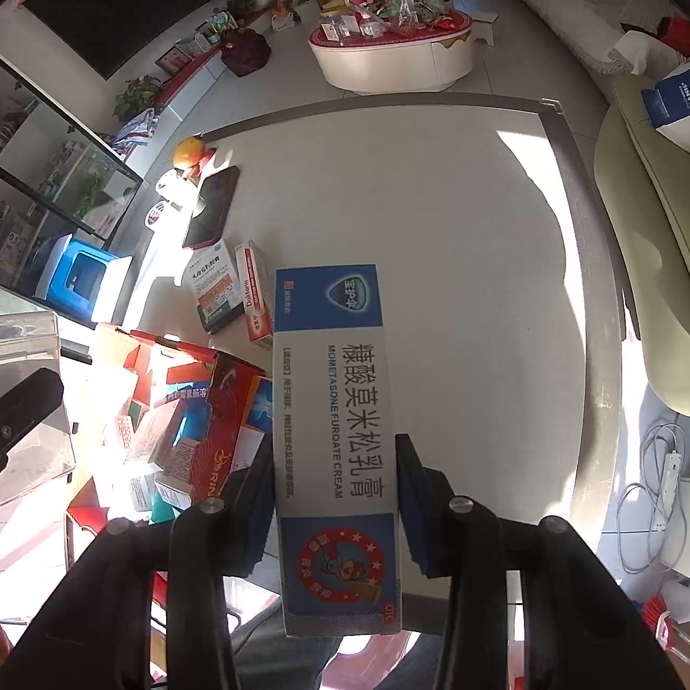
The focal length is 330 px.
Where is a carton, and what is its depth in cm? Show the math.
Position in the image: (333, 432)
Edge pixels: (274, 454), (394, 448)
Apparent size = √((394 - 274)² + (454 - 448)²) = 120 px
Physical size ≈ 4.2 cm
Depth = focal length × physical size / apparent size = 330 × 4.2 / 120 = 11.6 cm
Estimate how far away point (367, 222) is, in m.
0.375
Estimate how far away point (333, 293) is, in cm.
13.0
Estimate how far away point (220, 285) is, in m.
0.394
